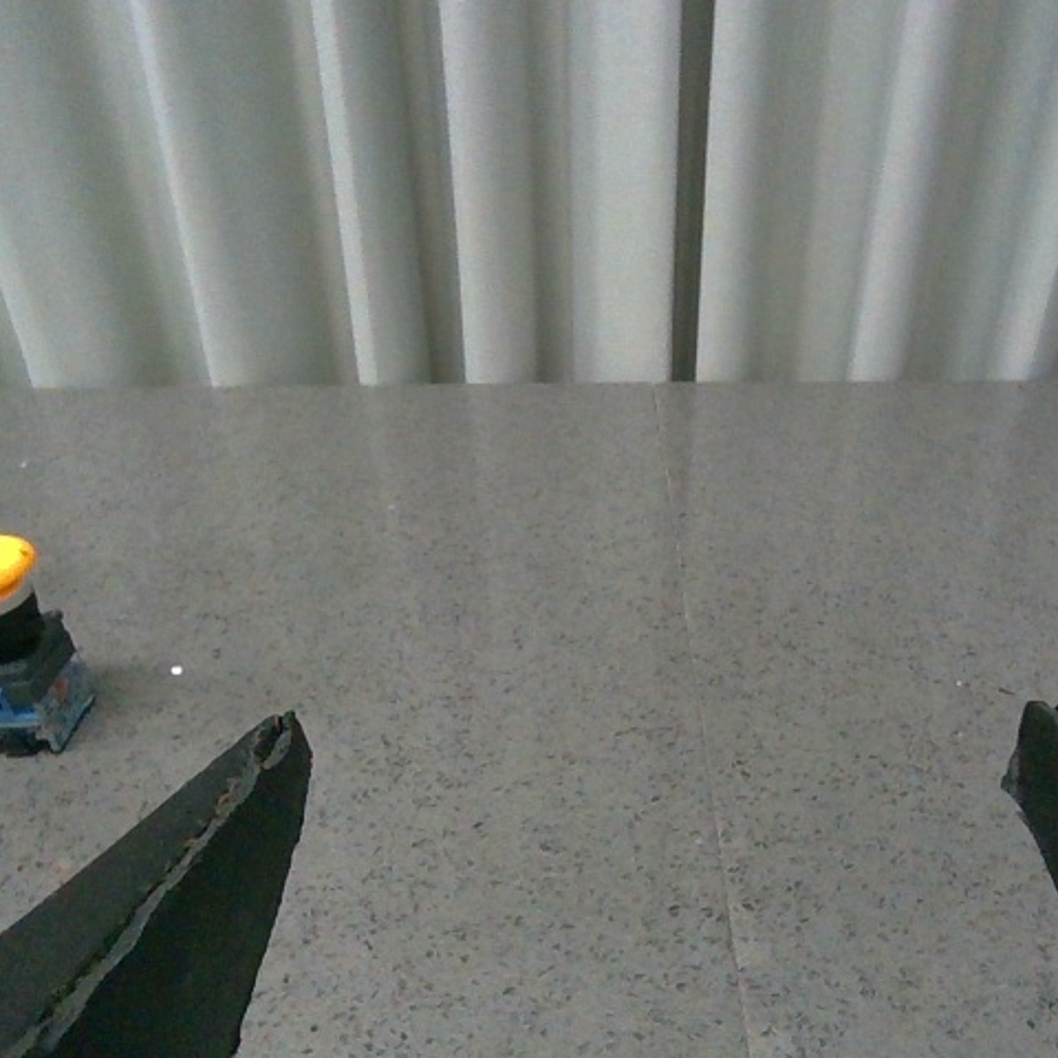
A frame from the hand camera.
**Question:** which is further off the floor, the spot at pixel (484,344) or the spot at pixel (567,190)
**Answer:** The spot at pixel (567,190)

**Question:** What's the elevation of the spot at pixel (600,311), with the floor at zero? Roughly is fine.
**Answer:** Around 46 millimetres

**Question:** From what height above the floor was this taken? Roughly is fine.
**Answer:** Around 228 millimetres

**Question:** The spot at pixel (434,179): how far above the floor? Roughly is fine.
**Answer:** Around 140 millimetres

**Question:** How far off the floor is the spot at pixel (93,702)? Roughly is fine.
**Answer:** Around 0 millimetres

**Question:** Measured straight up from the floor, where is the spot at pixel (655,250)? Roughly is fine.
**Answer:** Around 93 millimetres

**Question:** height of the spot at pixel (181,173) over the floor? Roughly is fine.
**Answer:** Around 150 millimetres

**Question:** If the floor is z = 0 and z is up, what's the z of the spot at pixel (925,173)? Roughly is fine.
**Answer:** Around 145 millimetres

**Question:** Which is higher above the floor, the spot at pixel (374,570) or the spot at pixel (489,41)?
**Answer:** The spot at pixel (489,41)

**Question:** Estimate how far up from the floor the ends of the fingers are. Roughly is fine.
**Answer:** Around 158 millimetres

